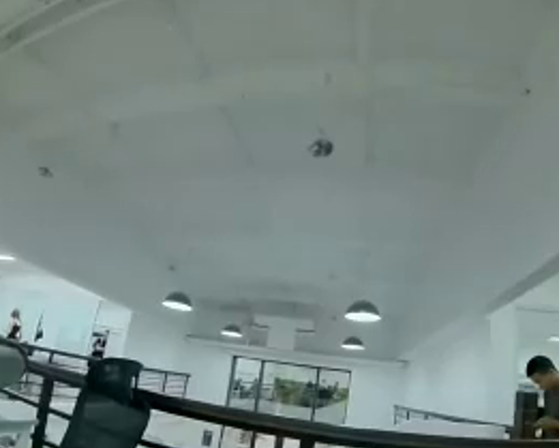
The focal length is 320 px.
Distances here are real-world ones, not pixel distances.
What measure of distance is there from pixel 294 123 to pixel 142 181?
2078 mm

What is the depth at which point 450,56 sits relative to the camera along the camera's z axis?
2.384 m

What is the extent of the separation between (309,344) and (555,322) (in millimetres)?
4433

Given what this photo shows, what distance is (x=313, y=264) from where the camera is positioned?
17.065 feet

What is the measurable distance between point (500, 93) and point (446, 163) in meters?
0.946

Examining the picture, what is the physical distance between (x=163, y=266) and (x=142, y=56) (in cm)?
376.7

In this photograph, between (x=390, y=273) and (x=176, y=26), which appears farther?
(x=390, y=273)

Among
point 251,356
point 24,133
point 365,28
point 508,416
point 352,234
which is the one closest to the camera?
point 365,28

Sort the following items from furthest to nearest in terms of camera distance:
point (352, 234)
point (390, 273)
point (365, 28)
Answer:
point (390, 273)
point (352, 234)
point (365, 28)

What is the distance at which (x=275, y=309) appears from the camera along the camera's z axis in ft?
21.219

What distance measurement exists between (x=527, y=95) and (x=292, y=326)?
556.5 centimetres

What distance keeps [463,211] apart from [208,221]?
332.7 cm

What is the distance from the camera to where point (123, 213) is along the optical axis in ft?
14.632

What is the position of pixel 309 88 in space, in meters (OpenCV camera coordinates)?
(0.267, -1.202, 2.864)

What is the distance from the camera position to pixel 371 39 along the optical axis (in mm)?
2416

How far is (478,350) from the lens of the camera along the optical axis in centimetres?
347.0

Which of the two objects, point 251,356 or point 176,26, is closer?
point 176,26

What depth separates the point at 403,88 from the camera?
2.723 meters

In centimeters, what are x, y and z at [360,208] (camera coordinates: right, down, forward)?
(101.8, -20.4, 405.3)

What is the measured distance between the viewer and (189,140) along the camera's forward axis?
3.423 meters

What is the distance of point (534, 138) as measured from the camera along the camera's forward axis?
7.262ft

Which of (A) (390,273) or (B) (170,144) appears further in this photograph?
(A) (390,273)

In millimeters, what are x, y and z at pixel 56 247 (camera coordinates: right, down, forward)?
(-3329, 231, 4253)
